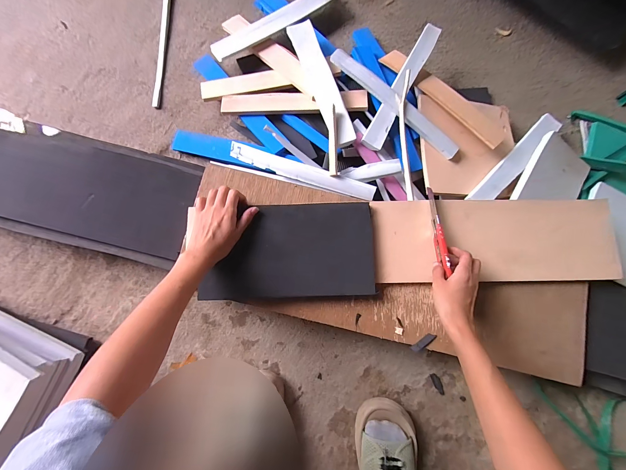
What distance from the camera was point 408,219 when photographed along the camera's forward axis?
470 millimetres

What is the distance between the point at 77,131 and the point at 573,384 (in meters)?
1.03

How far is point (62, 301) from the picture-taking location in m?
0.51

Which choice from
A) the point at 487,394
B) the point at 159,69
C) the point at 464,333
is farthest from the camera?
the point at 159,69

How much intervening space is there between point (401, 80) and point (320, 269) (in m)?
0.38

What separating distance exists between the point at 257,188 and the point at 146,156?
0.22 m

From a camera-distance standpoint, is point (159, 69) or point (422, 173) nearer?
point (422, 173)

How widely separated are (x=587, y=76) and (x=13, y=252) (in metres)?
1.25

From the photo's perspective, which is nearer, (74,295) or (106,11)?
(74,295)

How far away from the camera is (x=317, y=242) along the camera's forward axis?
0.46 metres

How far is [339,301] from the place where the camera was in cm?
46.5

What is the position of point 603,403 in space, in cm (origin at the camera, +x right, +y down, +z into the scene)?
(53.6, 31.2, 50.1)

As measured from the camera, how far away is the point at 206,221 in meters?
0.42

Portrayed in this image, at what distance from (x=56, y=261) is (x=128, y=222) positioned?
180 millimetres

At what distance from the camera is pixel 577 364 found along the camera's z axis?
1.464ft

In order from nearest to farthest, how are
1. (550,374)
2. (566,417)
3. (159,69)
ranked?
(550,374) → (566,417) → (159,69)

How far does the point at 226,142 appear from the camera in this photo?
537 millimetres

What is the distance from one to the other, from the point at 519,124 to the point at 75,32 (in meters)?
0.98

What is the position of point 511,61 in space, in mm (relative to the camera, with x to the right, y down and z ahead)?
(452, -394, 617)

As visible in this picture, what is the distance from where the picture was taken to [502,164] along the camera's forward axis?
1.691 ft

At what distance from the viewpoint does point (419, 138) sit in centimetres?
52.1

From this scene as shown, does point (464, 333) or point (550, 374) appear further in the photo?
point (550, 374)

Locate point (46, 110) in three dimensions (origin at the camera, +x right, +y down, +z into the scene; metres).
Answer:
(-0.553, -0.257, 0.564)
